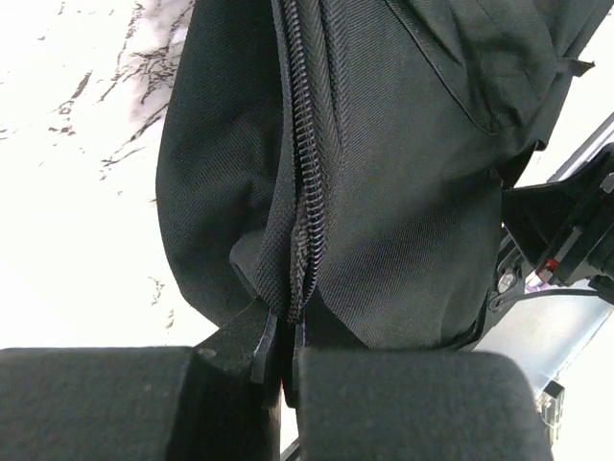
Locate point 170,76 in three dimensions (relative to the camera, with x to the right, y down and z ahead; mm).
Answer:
(-62, -70, 166)

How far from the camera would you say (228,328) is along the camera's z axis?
0.09m

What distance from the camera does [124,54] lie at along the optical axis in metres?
0.15

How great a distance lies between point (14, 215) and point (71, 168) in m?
0.03

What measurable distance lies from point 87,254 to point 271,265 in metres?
0.11

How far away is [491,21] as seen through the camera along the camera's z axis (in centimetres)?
22.6

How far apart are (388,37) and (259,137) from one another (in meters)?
0.09

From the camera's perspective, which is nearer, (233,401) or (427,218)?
(233,401)

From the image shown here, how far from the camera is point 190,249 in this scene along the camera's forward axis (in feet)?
0.55

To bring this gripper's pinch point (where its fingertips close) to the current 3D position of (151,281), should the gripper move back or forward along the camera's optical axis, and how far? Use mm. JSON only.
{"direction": "forward", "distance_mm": 47}

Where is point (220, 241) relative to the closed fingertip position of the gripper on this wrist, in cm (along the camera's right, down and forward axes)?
(-3.4, -1.6, 2.1)

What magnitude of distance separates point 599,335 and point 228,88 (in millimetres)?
989

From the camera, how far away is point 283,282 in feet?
0.35

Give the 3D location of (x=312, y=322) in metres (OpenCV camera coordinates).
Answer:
(0.000, 0.022, 0.094)

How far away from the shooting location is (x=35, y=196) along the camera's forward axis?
15.4 centimetres

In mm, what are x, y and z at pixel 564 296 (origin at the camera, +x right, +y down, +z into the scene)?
(412, 99, 603)

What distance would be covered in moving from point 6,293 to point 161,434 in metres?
0.17

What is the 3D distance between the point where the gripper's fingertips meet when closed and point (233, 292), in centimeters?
4.0

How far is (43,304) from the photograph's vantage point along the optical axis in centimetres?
17.1

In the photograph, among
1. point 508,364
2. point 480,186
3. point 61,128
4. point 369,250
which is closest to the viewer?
point 508,364

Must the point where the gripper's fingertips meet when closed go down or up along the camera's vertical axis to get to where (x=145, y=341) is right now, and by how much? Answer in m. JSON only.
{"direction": "down", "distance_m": 0.040}

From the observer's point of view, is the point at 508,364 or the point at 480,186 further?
the point at 480,186

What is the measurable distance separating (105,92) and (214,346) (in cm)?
12.9

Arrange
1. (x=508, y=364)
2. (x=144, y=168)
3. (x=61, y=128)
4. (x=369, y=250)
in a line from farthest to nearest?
(x=369, y=250) → (x=144, y=168) → (x=61, y=128) → (x=508, y=364)

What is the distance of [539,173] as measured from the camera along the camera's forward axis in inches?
15.79

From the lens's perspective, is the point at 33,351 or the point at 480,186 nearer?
the point at 33,351

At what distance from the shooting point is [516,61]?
9.87 inches
